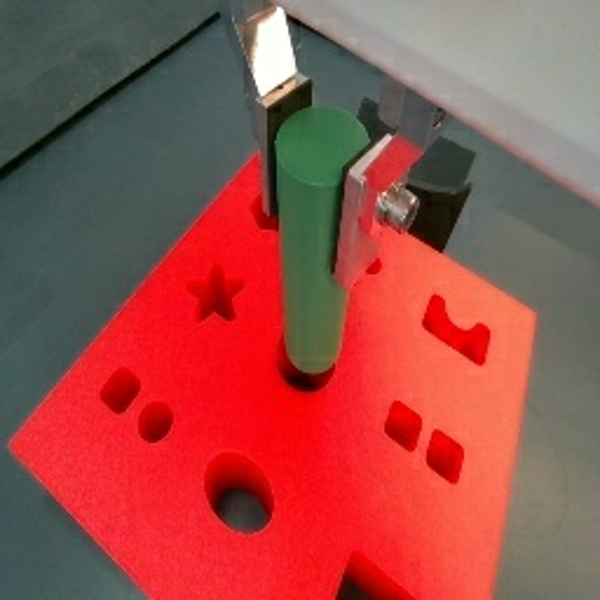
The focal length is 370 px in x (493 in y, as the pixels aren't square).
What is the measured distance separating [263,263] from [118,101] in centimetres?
26.7

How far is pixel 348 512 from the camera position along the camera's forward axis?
17.9 centimetres

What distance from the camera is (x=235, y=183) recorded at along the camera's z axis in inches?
10.95

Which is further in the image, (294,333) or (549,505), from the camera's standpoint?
(549,505)

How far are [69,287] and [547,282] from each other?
406 mm

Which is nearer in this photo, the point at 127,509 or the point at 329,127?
the point at 329,127

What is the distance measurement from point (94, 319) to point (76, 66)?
22.4 cm

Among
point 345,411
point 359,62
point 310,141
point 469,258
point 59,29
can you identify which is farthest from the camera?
point 359,62

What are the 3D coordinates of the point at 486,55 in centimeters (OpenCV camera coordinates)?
(3.4, -3.3, 6.4)

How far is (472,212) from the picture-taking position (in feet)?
1.20

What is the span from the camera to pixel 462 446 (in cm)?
20.0

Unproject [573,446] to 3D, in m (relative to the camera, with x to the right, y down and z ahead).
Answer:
(0.198, 0.076, 0.257)

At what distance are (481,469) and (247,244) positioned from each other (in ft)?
0.57

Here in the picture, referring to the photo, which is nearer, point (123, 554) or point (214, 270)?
point (123, 554)

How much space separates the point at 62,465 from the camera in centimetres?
17.8

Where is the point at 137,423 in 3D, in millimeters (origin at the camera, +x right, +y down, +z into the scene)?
(-81, 47, 190)

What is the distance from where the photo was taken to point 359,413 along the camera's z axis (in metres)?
0.20

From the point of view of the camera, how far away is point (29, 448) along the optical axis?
18.0cm

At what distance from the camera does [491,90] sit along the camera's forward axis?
6.5 centimetres

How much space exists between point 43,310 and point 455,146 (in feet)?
1.23

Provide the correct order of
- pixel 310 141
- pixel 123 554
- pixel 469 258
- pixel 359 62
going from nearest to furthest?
pixel 310 141 < pixel 123 554 < pixel 469 258 < pixel 359 62

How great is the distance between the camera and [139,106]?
1.292 ft

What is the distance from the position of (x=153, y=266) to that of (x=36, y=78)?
7.61 inches
